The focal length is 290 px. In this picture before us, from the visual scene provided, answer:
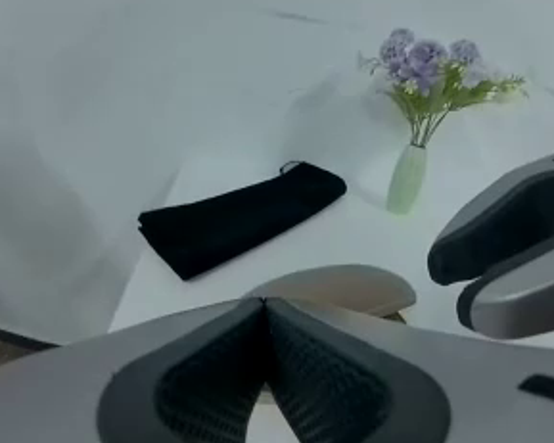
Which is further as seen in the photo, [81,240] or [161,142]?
[81,240]

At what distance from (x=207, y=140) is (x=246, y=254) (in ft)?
0.934

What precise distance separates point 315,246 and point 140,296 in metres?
0.235

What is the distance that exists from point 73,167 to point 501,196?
69.9cm

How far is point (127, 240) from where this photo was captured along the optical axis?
65.0 centimetres

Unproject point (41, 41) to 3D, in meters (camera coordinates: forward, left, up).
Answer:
(0.390, 0.465, 0.328)

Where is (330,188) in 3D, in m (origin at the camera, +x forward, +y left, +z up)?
(0.532, -0.100, 0.059)

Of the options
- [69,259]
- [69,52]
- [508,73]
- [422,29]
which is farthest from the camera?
[69,259]

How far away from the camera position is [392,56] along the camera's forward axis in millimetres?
370

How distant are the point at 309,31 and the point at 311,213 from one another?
1.086 feet

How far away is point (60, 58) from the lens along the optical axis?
0.416 metres

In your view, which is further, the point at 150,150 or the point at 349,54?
the point at 150,150

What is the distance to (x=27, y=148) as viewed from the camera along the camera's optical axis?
1.651 ft

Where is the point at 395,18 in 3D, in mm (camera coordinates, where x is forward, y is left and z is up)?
(448, -239, 383)

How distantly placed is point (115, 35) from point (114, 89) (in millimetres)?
103

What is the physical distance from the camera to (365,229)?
47.7 centimetres

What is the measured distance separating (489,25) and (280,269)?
68.3cm

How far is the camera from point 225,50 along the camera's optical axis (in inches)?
17.86

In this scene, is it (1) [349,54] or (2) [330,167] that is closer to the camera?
(1) [349,54]

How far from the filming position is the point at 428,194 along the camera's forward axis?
2.199 ft

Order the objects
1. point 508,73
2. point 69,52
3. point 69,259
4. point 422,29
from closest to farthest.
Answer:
point 69,52 < point 422,29 < point 508,73 < point 69,259

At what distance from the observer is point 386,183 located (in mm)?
634

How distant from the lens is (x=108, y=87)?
46.2 centimetres
